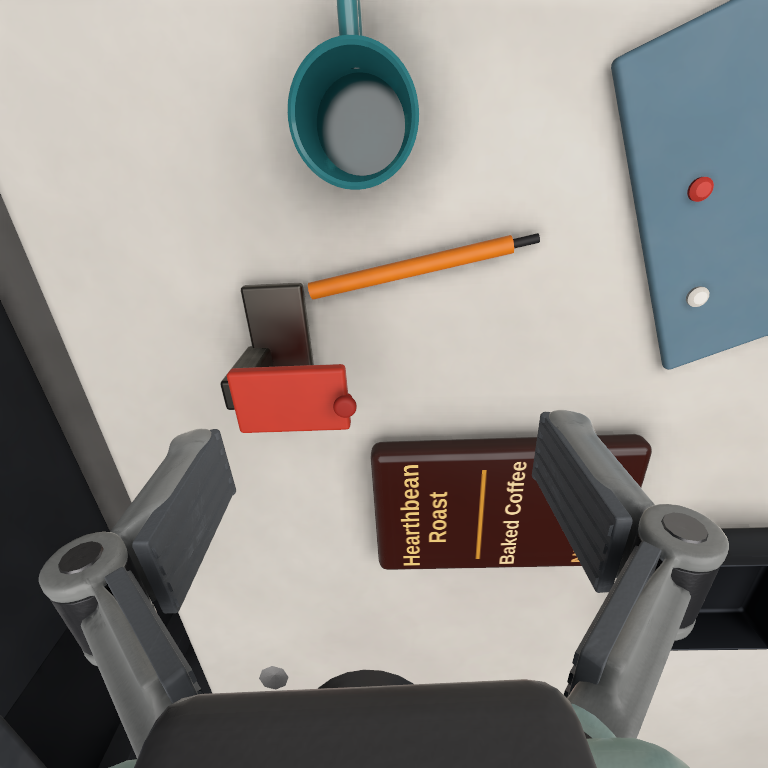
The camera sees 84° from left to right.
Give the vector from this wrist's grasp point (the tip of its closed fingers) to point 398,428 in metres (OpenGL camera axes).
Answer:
(0.015, -0.022, -0.275)

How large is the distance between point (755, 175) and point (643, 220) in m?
0.075

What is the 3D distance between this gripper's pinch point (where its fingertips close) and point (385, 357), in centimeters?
24.5

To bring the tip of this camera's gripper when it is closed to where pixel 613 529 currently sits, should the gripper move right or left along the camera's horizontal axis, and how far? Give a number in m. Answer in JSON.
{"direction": "right", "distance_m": 0.050}

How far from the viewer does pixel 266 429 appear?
0.311 meters

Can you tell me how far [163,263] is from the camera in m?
0.341

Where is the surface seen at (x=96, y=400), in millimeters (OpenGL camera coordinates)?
(-271, -16, -401)

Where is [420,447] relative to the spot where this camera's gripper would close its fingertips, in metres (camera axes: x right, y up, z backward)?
(0.035, -0.038, -0.263)

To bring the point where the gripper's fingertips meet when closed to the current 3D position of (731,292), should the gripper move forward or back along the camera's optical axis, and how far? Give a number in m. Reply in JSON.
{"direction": "forward", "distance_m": 0.200}

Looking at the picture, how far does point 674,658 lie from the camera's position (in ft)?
1.880

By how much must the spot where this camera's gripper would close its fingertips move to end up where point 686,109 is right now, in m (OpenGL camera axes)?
(0.199, 0.201, -0.145)

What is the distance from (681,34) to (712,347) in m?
0.226

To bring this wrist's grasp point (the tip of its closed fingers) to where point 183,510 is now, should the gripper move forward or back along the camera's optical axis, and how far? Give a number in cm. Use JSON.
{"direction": "back", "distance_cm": 3.0}

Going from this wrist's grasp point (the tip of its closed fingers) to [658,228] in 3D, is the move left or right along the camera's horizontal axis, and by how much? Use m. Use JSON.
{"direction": "right", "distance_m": 0.203}

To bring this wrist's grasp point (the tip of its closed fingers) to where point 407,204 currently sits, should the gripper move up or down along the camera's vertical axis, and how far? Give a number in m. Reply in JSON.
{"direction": "up", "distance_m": 0.155}

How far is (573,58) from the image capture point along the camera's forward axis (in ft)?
0.905

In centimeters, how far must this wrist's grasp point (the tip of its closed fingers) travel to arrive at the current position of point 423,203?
24.2

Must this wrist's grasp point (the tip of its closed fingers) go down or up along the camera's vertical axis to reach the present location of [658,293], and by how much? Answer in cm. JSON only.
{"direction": "up", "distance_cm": 9.2}

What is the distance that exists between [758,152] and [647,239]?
82 millimetres

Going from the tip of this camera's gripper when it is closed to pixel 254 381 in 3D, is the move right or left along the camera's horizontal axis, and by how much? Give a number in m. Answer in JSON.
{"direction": "left", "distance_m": 0.088}
